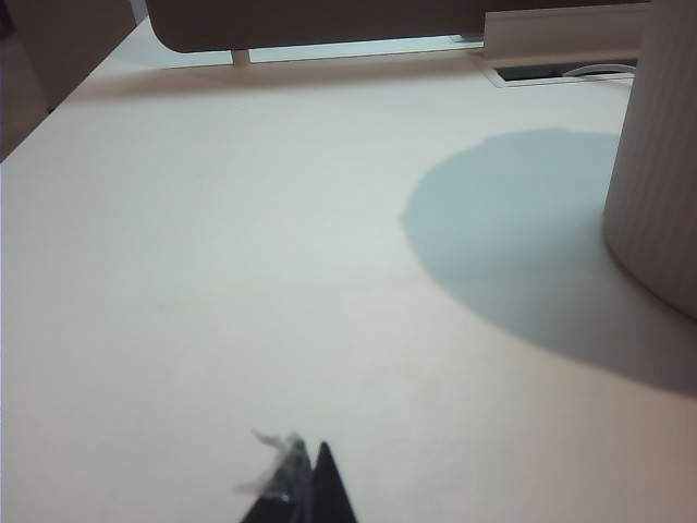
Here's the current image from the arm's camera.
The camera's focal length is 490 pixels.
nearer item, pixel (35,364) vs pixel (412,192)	Pixel (35,364).
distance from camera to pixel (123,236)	0.366 metres.
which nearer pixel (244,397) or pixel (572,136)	Pixel (244,397).
